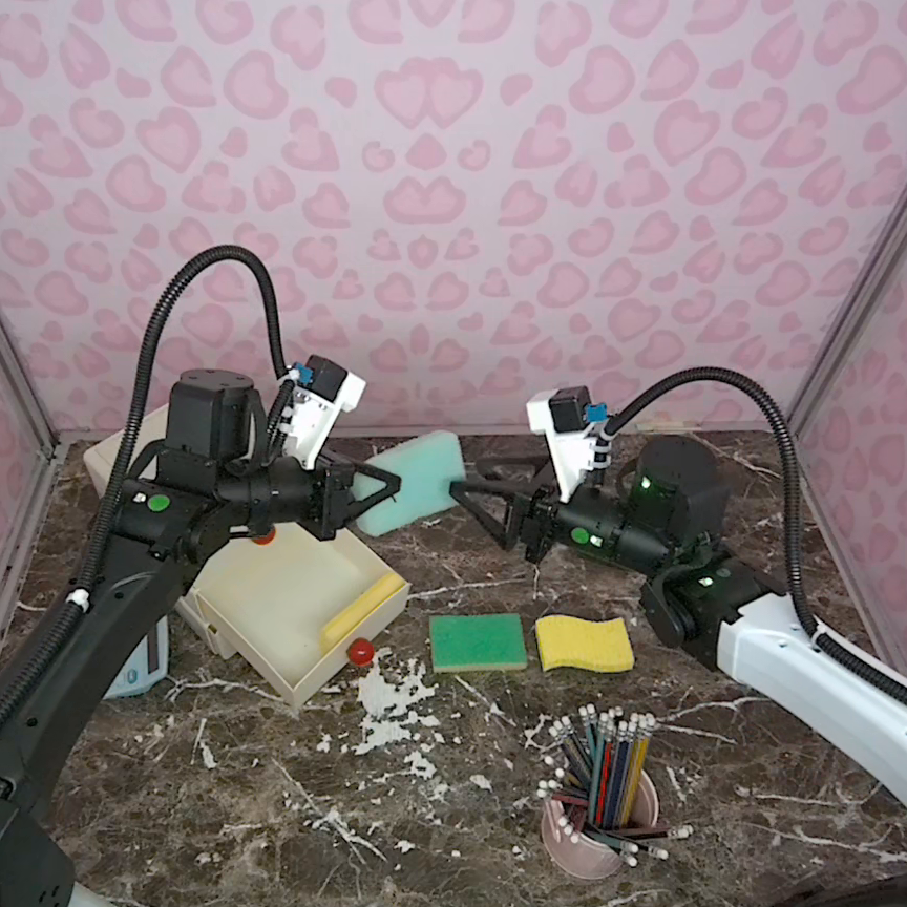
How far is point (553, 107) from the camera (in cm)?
90.4
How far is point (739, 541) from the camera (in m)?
1.10
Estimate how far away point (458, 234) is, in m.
1.02
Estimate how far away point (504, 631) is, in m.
0.99
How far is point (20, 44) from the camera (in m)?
0.85
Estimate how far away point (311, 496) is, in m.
0.66
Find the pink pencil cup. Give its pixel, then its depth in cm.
(574, 857), 82.5 cm
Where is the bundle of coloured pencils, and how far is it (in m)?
(594, 762), 0.777 m
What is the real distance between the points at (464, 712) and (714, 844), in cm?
29.7
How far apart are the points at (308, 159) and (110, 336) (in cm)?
40.1
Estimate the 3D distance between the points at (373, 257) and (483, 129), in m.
0.21
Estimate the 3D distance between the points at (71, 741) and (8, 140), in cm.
75.8
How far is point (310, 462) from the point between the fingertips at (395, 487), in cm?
10.8
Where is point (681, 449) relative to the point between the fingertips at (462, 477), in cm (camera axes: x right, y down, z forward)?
15.9, -1.8, -12.7
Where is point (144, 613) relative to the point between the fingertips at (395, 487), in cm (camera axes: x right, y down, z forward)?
-17.2, 8.7, -21.1
